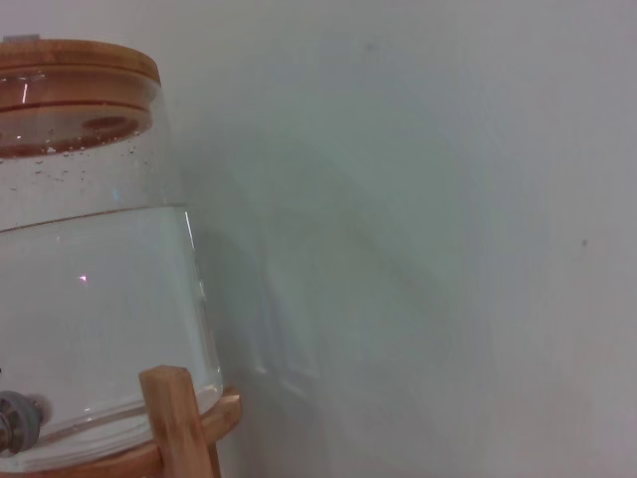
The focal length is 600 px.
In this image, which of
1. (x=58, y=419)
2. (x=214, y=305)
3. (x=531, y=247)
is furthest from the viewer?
(x=214, y=305)

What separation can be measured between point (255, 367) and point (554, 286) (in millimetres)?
246

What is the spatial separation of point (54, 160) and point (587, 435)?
356 mm

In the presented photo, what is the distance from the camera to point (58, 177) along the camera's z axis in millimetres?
338

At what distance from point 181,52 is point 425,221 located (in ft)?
0.789

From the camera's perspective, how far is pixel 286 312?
0.472 m

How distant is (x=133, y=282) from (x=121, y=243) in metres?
0.023

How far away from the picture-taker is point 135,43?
0.505 meters

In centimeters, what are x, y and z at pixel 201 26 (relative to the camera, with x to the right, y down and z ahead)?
(-9.6, -16.7, 47.1)

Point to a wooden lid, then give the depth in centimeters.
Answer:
(70, 62), 32.6 centimeters

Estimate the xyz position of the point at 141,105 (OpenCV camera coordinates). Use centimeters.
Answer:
(-11.4, -8.5, 37.5)

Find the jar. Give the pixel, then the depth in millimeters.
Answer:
(95, 289), 337 millimeters

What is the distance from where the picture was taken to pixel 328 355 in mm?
459

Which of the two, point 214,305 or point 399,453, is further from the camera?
point 214,305

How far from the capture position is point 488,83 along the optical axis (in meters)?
0.374

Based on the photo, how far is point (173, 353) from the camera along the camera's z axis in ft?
1.166

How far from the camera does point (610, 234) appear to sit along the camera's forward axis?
0.353m

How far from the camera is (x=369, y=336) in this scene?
1.440 feet

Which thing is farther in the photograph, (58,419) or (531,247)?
(531,247)
